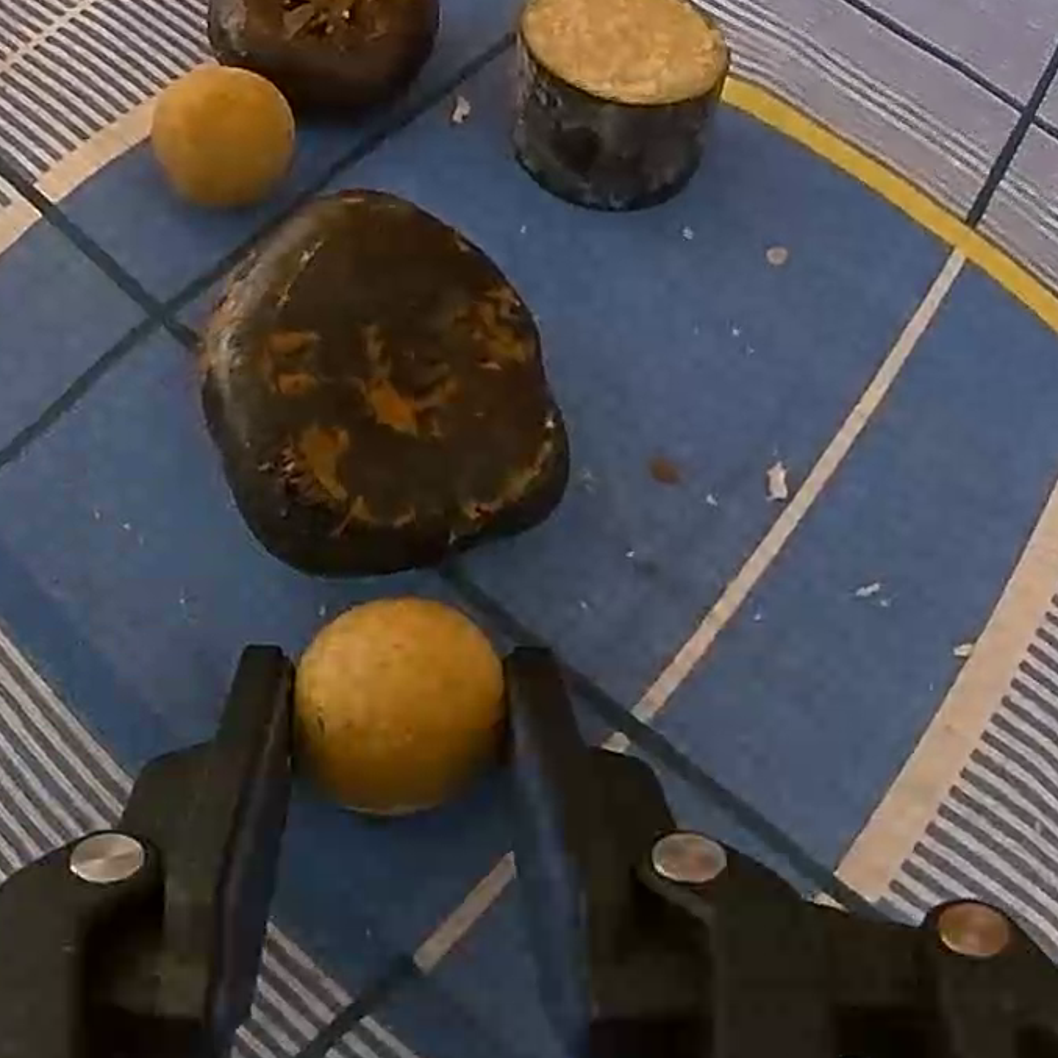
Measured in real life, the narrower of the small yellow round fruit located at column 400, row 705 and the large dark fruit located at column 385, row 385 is the small yellow round fruit.
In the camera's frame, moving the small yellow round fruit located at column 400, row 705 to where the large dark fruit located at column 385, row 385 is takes 0.002 metres left, 0.036 metres up and 0.010 metres forward.
